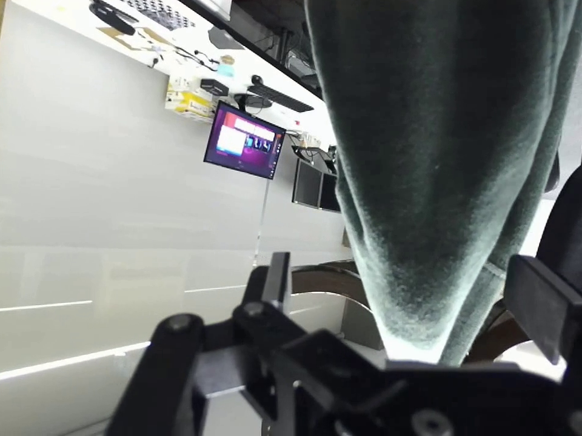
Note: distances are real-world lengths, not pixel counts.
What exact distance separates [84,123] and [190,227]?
696mm

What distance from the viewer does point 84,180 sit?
188.5 centimetres

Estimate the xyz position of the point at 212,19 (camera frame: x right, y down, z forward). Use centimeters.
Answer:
(-23.9, -61.3, 138.3)

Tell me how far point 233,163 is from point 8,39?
37.80 inches

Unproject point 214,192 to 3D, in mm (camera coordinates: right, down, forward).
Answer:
(-404, -138, 2401)

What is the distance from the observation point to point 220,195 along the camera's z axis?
244.0 centimetres

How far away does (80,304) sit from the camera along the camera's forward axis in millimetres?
1927

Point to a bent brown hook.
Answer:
[327,282]

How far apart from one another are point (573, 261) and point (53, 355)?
2.015 meters

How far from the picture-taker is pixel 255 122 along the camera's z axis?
2.208m

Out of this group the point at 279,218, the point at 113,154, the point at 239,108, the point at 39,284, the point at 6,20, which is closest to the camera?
the point at 6,20

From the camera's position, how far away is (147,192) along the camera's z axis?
2100mm

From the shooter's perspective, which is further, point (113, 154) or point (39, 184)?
point (113, 154)

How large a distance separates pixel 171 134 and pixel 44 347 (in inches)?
41.68

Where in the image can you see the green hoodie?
[444, 151]

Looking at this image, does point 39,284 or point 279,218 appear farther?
point 279,218

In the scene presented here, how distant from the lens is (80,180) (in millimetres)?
1877

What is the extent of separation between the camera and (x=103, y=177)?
1.944 metres

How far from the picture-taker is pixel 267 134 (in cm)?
229.5
